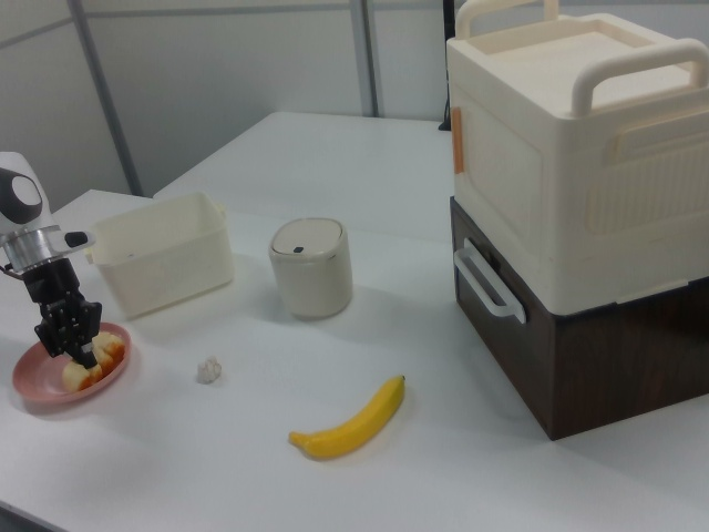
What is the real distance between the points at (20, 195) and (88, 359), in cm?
28.1
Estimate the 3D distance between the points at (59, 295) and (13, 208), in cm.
16.7
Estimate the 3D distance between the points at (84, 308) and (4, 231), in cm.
16.4
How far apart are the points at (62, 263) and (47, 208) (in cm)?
9.1
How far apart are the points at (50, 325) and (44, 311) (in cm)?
2.7
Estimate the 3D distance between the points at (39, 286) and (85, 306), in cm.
7.6
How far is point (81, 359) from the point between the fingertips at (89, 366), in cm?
1.7
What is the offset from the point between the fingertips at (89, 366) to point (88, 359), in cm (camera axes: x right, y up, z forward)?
0.3, 1.2, -1.1
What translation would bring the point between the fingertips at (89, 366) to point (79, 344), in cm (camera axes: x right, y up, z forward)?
-0.8, 3.8, -2.0
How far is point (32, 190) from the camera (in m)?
1.007
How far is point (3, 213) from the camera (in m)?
0.946
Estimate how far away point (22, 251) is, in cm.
103.1
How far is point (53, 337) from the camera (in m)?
1.089
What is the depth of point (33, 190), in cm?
101.2
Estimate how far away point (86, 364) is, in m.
1.079
